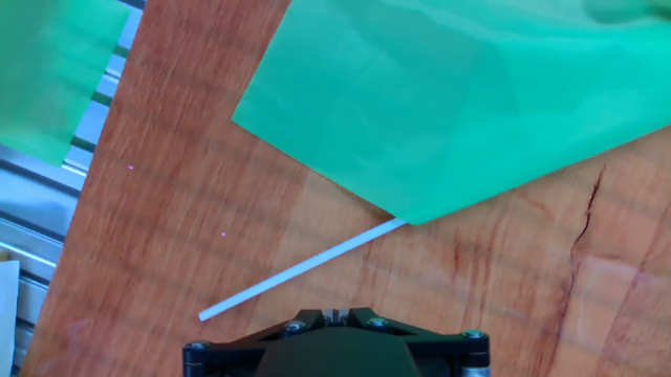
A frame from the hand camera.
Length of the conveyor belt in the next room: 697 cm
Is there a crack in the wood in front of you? Yes, the wood has a dark crack in it.
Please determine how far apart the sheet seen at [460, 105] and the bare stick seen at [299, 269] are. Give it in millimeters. 181
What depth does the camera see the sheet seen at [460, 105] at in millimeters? 364
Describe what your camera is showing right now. A green sheet and a thin white stick lie on a brown wooden surface, with part of a black gripper at the bottom and some metal slats and another green piece at the left.
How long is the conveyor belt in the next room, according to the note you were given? 697 cm
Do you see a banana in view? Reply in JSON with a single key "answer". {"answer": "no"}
